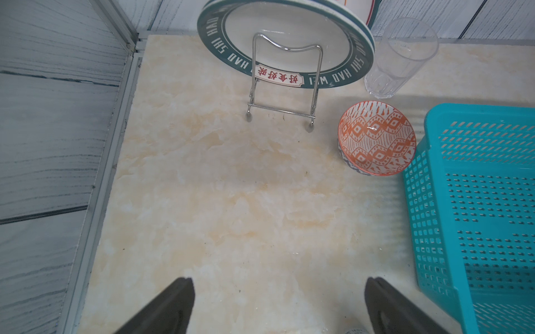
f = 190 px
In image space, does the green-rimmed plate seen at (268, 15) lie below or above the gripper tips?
above
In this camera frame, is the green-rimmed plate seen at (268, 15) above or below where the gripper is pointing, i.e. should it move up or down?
up
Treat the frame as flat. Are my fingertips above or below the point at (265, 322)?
above
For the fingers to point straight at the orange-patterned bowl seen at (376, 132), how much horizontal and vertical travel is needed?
right by 17.5 cm; up by 0.6 cm
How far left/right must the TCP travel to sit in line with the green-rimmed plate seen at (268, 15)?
left by 0.5 cm
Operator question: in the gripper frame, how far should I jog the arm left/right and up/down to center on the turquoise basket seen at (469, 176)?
right by 33.2 cm; down by 5.5 cm
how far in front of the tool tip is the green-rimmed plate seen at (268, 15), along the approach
17.0 cm
